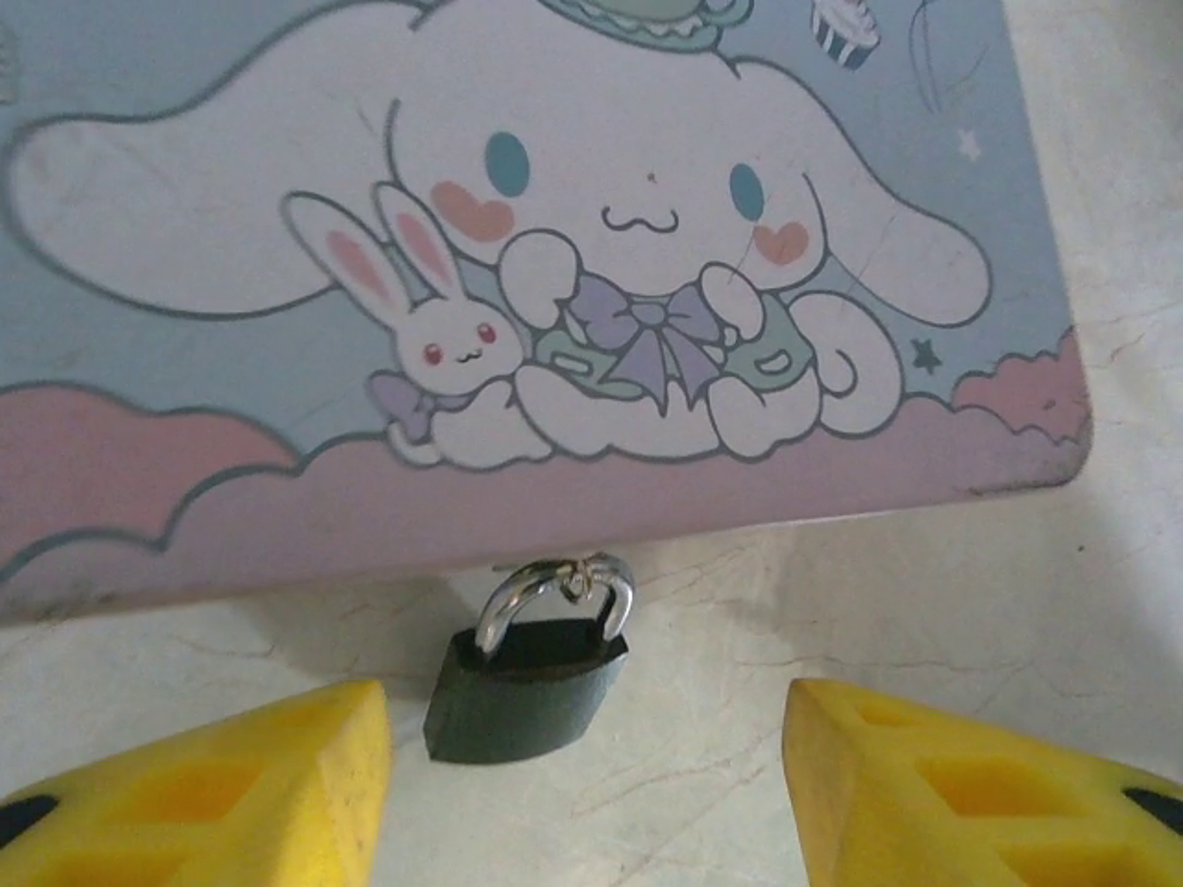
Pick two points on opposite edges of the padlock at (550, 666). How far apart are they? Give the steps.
Actual size ≈ 3.0 cm
Edges: (453, 636), (608, 685)
Size in pixels = √((608 − 453)² + (685 − 636)²) = 163 px
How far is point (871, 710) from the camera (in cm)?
8.1
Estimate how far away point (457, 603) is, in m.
0.146
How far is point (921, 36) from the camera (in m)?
0.119
